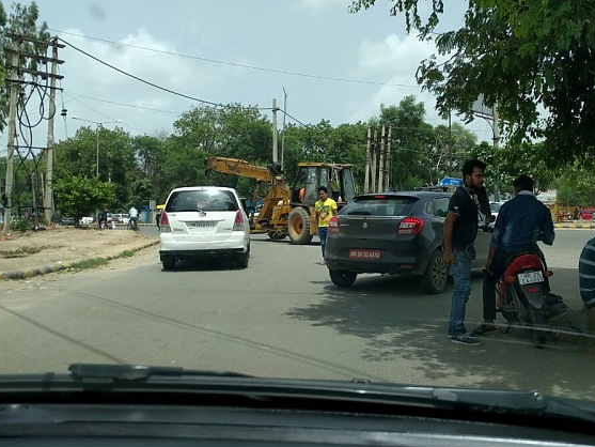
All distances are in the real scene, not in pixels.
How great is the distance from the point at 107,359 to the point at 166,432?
204 inches

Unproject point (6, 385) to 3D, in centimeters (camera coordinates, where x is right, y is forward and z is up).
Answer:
(-88, 211, -49)

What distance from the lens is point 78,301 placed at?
414 inches

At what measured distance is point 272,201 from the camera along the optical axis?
91.1 feet

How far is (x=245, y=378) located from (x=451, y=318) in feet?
18.5

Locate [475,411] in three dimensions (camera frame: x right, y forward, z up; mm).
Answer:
(481, 1852, -505)

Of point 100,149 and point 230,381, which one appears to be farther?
point 100,149

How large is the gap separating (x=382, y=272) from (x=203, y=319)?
3199 mm

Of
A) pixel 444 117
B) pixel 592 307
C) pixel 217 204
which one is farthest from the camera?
pixel 217 204

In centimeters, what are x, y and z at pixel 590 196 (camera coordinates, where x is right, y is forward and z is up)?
(2435, 5661, 227)

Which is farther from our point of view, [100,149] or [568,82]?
[100,149]

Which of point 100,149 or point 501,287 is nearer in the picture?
point 501,287

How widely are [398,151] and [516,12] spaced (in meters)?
63.3

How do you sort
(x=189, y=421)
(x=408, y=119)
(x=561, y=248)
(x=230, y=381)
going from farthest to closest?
(x=408, y=119)
(x=561, y=248)
(x=230, y=381)
(x=189, y=421)

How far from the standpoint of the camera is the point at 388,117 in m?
65.2

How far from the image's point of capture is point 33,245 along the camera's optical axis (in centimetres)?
2054

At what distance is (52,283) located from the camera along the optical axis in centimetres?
1304

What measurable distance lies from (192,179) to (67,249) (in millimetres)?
49453

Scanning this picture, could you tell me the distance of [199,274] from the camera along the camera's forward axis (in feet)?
46.8

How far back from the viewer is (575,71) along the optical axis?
331 inches

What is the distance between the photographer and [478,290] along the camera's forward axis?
38.6 feet

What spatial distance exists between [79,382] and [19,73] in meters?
27.7

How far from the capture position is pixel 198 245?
579 inches
